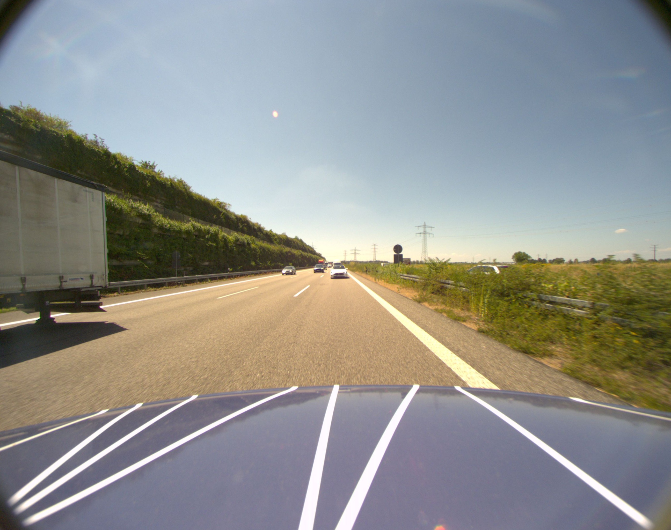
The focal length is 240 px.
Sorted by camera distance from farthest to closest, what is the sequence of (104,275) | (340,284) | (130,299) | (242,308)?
(340,284)
(130,299)
(242,308)
(104,275)

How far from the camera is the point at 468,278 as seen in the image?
846cm

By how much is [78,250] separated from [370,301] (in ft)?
30.3

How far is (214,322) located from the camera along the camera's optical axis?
23.2 feet

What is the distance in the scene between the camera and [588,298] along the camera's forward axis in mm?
4174

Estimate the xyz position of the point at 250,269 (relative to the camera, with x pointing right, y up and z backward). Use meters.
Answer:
(-15.44, -0.37, -41.96)

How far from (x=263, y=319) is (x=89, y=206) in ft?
18.7

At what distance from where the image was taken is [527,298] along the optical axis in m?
5.39

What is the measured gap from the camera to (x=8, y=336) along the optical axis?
500cm

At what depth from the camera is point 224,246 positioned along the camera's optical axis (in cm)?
3497

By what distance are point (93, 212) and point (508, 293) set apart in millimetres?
11462

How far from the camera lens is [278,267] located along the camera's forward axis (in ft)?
199

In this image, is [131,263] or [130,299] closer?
[130,299]

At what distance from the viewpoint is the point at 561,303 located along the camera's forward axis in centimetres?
488

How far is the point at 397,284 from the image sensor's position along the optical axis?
17061 mm

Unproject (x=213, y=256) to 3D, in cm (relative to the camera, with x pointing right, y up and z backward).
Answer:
(-1605, 152, -3071)

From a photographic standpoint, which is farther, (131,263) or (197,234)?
(197,234)

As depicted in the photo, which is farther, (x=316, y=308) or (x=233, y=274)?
(x=233, y=274)

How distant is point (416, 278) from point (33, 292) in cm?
1282

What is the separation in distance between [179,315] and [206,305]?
2027 millimetres

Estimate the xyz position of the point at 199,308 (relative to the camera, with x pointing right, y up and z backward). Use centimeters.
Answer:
(-549, -165, -946)

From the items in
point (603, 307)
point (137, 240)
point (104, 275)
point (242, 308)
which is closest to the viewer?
point (603, 307)

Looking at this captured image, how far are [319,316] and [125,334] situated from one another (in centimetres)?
511
